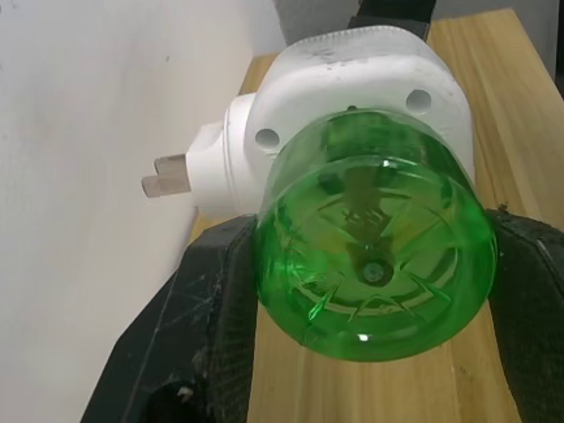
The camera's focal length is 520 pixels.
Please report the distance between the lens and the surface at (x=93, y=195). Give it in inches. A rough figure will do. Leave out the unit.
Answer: 11
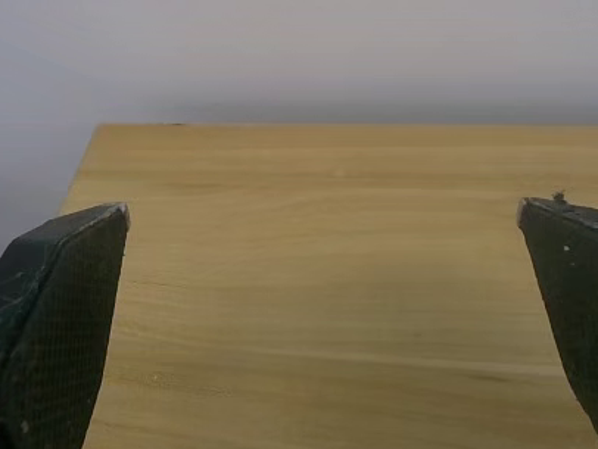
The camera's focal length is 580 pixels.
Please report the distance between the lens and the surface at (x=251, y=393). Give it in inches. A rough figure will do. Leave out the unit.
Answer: 7
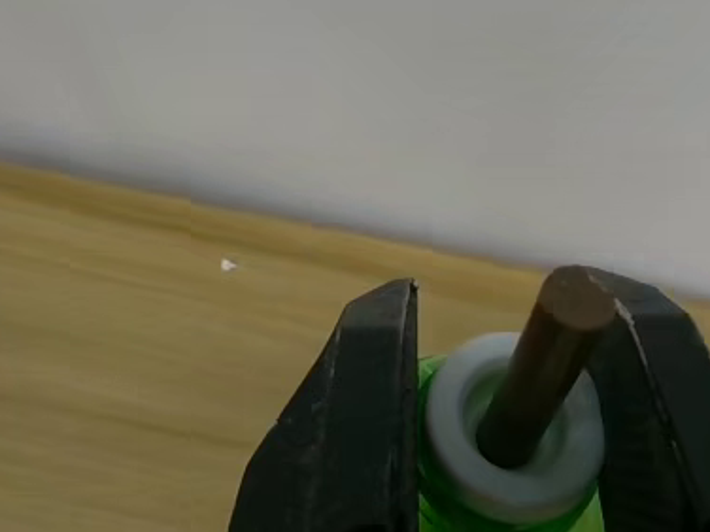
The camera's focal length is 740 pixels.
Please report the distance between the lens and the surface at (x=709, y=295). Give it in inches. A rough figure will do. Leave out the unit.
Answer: 8
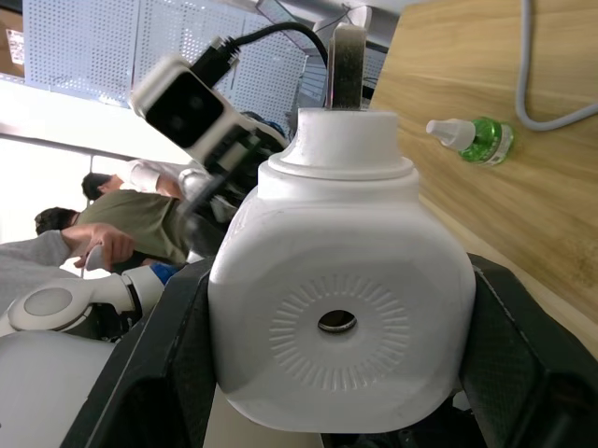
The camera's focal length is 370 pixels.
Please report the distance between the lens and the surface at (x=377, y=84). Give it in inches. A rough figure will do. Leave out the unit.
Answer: 26
